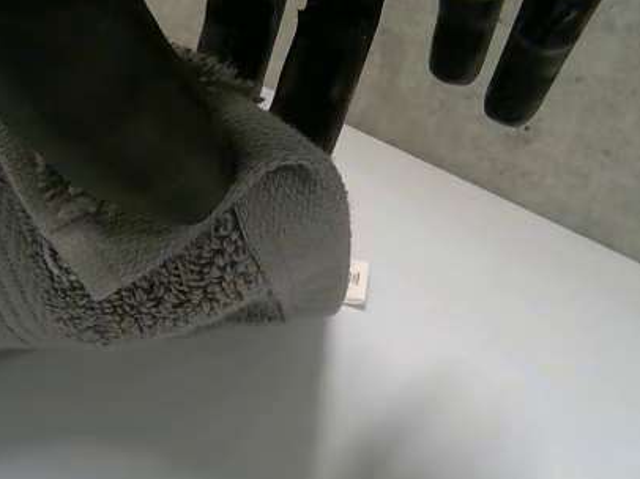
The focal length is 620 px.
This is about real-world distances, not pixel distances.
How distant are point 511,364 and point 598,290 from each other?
0.187 meters

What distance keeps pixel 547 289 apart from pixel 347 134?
12.62 inches

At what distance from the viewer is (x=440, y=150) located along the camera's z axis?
73.3 cm

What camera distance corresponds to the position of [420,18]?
2.349 feet

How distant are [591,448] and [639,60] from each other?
1.369 ft

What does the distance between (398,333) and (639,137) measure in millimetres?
392

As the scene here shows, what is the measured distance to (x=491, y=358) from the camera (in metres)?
0.392

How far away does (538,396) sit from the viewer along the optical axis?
37.8 centimetres

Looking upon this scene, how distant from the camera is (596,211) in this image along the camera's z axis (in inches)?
26.04

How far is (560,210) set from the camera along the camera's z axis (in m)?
0.679

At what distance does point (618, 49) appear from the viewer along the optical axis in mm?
625

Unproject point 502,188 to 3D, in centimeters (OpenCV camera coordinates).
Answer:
(19.9, -5.6, 70.6)

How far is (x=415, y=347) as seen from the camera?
0.377 metres

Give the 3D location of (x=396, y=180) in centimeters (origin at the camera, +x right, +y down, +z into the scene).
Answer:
(7.5, -5.9, 63.5)

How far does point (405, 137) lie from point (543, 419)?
0.450m

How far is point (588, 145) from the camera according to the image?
65.5cm

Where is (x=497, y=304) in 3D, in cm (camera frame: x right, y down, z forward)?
(12.3, 4.6, 44.5)
